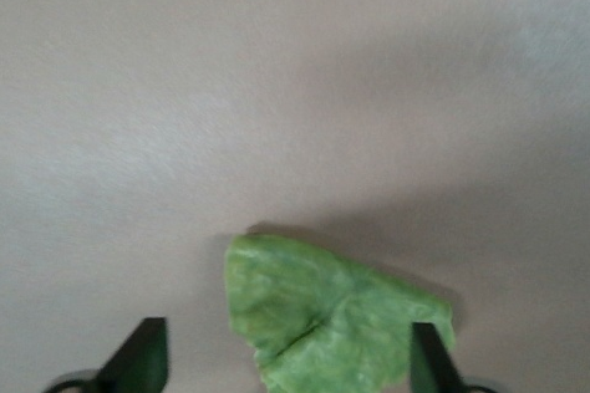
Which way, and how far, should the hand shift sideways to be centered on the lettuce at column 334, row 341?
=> 1.7 cm right or so.
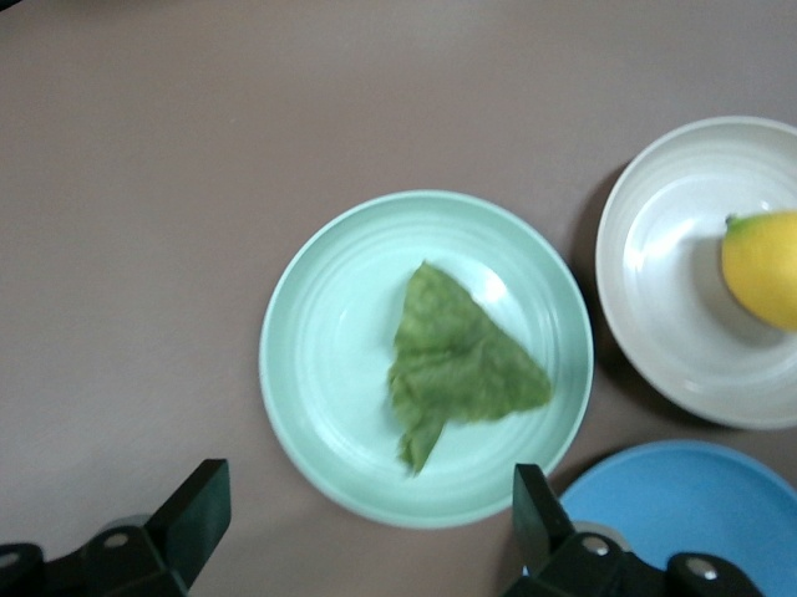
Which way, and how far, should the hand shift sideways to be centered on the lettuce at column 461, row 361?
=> 4.6 cm right or so.
